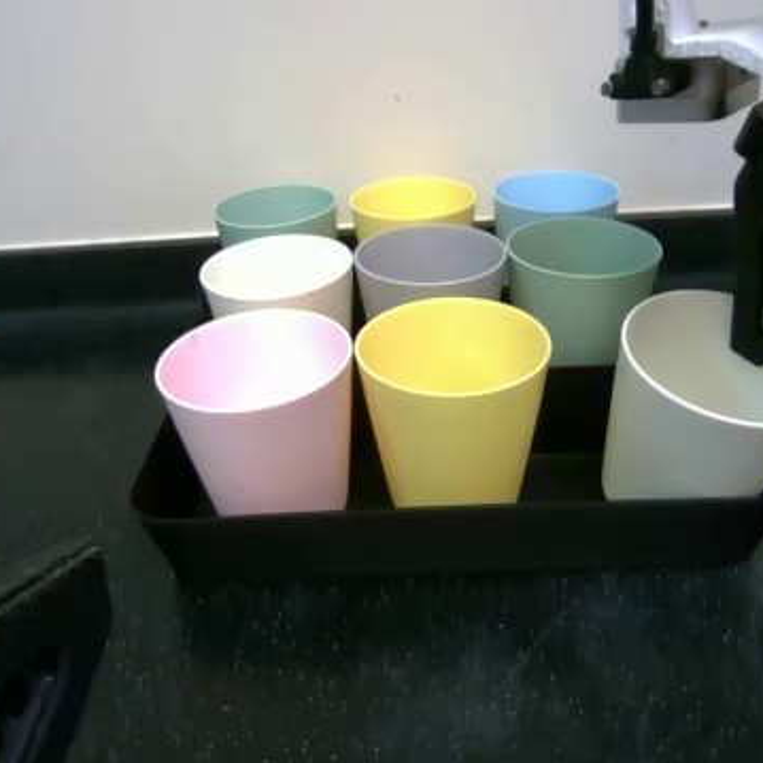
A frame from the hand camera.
Is it wrong to say the white cup located at column 715, row 417 isn't to the right of the pink cup located at column 256, row 370?

Yes

A guess about which side of the white cup located at column 715, row 417 the pink cup located at column 256, row 370 is on turned out incorrect. Which side was guessed, right or left?

Right

